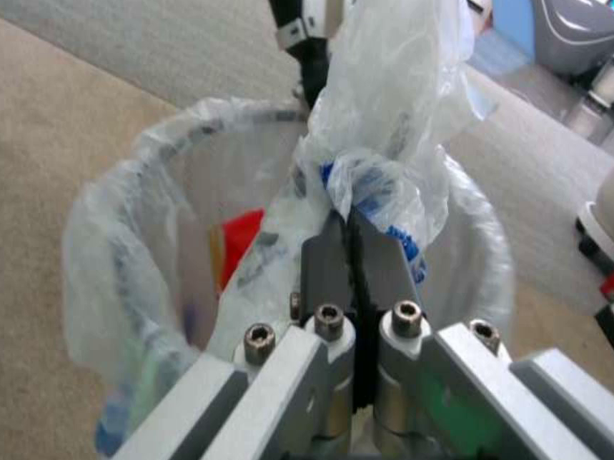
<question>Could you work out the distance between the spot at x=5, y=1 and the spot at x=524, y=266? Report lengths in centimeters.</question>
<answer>My estimate is 161.2 centimeters.</answer>
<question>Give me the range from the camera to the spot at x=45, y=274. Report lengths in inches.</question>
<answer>19.5 inches or so.</answer>
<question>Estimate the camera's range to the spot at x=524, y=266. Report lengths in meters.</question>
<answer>1.214 meters or so.</answer>
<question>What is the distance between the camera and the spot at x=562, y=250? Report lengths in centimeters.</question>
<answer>The depth is 143.2 centimeters.</answer>
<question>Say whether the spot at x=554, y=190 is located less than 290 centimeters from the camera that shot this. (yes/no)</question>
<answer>Yes</answer>
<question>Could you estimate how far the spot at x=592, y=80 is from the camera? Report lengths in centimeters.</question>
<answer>I'd estimate 430.8 centimeters.</answer>
